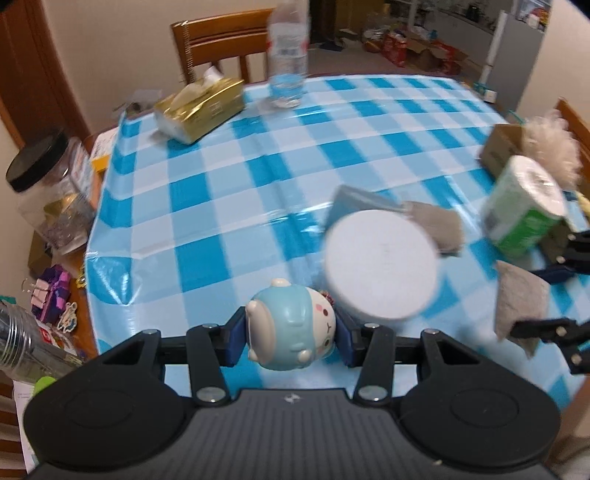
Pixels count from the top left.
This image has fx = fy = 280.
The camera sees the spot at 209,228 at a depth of 30.4 centimetres.
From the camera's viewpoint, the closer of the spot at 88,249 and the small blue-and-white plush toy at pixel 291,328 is the small blue-and-white plush toy at pixel 291,328.
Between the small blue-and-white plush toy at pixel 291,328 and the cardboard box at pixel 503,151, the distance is 43.4 centimetres.
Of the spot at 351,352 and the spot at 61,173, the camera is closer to the spot at 351,352.
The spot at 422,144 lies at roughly 40.0 centimetres from the camera.
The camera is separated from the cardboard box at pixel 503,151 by 32.1 centimetres.
